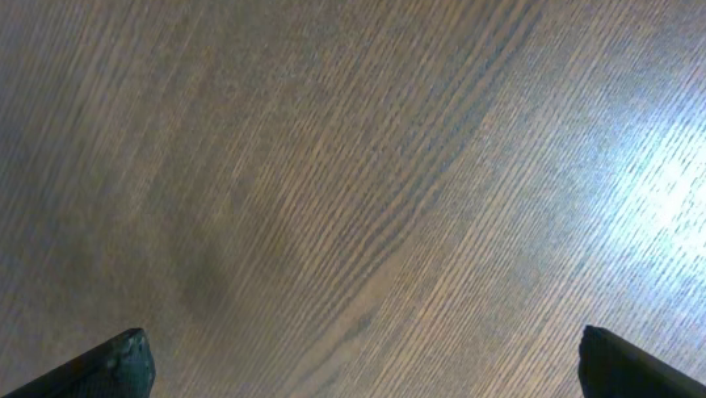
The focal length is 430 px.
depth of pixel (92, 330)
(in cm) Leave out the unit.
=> 23.2
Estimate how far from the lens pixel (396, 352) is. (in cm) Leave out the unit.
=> 21.4
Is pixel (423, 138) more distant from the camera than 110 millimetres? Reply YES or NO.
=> YES
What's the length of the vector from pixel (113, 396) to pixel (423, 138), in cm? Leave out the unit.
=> 15.9
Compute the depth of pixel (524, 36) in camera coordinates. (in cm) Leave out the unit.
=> 19.4
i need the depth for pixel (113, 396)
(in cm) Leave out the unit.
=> 8.3
